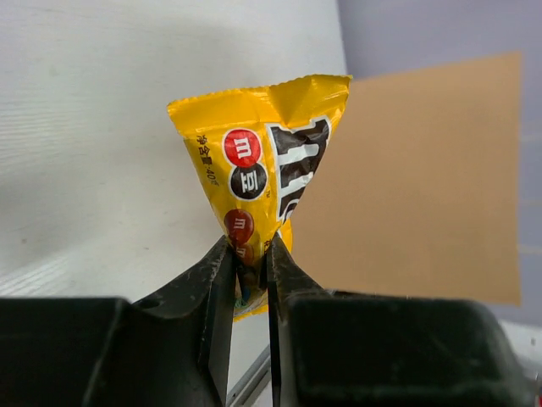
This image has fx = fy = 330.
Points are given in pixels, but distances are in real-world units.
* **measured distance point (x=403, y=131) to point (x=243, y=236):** 19.7 cm
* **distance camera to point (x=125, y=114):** 27.7 cm
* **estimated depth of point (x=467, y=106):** 23.2 cm
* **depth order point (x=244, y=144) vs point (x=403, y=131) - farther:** point (x=403, y=131)
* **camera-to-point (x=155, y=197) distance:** 30.0 cm
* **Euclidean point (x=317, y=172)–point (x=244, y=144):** 21.9 cm
